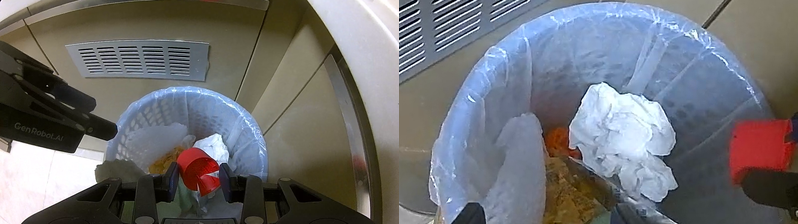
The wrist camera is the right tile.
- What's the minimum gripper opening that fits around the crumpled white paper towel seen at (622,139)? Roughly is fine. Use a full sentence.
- The span of the crumpled white paper towel seen at (622,139) from edge to edge is 9 cm.
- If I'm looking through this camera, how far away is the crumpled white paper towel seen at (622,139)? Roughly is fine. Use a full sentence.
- Measured from the camera, the crumpled white paper towel seen at (622,139) is 36 cm away.
